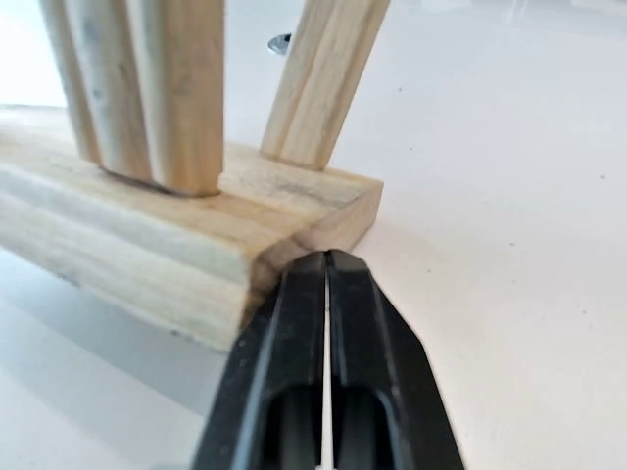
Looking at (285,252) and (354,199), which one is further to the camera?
(354,199)

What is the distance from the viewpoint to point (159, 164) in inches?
3.50

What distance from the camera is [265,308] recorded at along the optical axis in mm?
70

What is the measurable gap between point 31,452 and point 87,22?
16.2 centimetres

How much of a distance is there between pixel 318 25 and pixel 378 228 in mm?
106

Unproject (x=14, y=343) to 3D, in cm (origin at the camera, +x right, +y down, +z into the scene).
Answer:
(-15.3, 4.7, 14.7)

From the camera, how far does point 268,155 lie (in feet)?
0.55

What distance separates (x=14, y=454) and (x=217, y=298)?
0.13m

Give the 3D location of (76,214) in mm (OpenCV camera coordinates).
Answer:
(-70, -10, 87)

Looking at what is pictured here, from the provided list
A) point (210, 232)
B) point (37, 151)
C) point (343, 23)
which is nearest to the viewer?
point (210, 232)

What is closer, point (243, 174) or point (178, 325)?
point (178, 325)

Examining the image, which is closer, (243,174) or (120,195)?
(120,195)

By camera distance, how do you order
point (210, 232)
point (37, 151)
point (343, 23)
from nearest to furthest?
point (210, 232)
point (37, 151)
point (343, 23)

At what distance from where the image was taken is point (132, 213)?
0.259 ft

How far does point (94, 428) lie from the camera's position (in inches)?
4.87

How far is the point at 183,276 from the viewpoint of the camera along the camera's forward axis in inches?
3.08

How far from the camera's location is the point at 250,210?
9.3 cm

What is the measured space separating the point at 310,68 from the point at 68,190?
0.12 meters

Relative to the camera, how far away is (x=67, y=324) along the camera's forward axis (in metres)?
0.15

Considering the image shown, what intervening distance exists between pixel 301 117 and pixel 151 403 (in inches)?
6.00

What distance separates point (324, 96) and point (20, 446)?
0.21 m

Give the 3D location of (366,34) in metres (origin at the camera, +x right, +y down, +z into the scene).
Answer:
(0.023, -0.101, 0.140)

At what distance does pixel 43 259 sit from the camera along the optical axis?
100 mm
